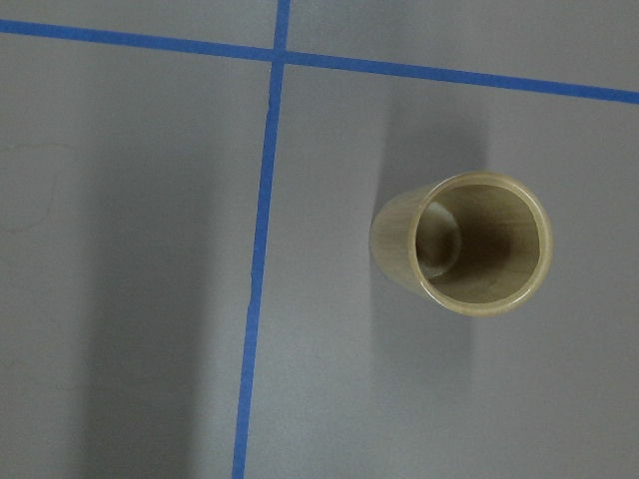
[INFO] nearer to lens (the spot at pixel <116, 281> / the spot at pixel <516, 298>): The spot at pixel <516, 298>.
